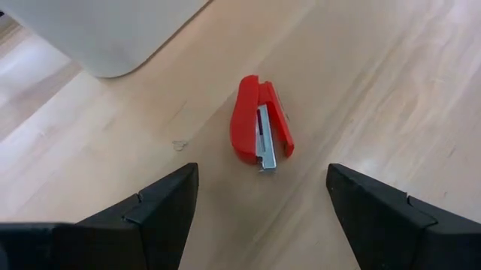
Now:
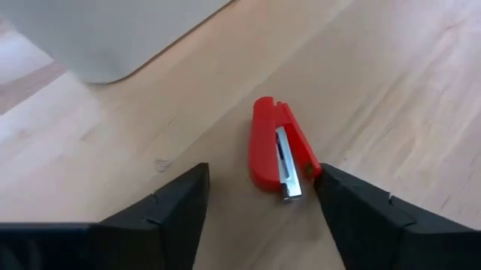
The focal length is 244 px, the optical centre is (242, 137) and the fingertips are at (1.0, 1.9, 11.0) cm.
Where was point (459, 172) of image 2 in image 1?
[463, 124]
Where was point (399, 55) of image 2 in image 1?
[398, 16]
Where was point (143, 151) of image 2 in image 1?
[160, 136]
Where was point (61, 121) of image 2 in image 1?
[83, 115]
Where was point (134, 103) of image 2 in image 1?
[145, 93]
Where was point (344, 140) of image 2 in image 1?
[349, 104]
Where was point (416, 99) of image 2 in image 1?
[418, 57]
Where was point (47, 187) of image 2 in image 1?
[80, 177]
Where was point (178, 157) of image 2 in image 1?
[195, 135]
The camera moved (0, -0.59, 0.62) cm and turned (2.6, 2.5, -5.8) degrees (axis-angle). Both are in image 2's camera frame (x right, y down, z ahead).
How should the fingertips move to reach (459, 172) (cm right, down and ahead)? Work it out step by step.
In image 1: (463, 124)
Lens distortion: small
Without the rotation = (463, 124) rotated by (-2.6, -2.5, 5.8) degrees = (444, 156)
Parallax in y = 156 − 172 = -16 px
Pixels from centre = 156 − 137 = 19 px
Depth = (focal length × move down − pixels from centre × move ahead) / parallax = (244 × (-0.59) − 19 × 0.62) / (-16) = (-143.96 − 11.78) / (-16) = -155.74 / (-16) = 9.7 cm
Right of the camera ≈ 8.8 cm
Down from the camera ≈ 1.5 cm
Offset = (right, down, depth) − fingertips = (8.8, 1.5, 9.7) − (1.0, 1.9, 11.0) = (7.8, -0.4, -1.3) cm
Would the fingertips close on that exact spot? no
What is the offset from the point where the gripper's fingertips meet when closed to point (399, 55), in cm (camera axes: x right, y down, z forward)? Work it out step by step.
In image 1: (398, 16)
Lens distortion: small
Without the rotation = (398, 16) rotated by (-2.6, -2.5, 5.8) degrees = (391, 47)
Parallax in x = 391 − 399 = -8 px, too small to triangulate
Depth ≈ 11.0 cm
Right of the camera = (x − centre x) × depth / focal length = (399 − 242) × 11.0 / 244 = 7.1 cm
Down from the camera = (y − centre y) × depth / focal length = (55 − 137) × 11.0 / 244 = -3.7 cm
Offset = (right, down, depth) − fingertips = (7.1, -3.7, 11.0) − (1.0, 1.9, 11.0) = (6.1, -5.6, 0.0) cm
Would the fingertips close on that exact spot? no
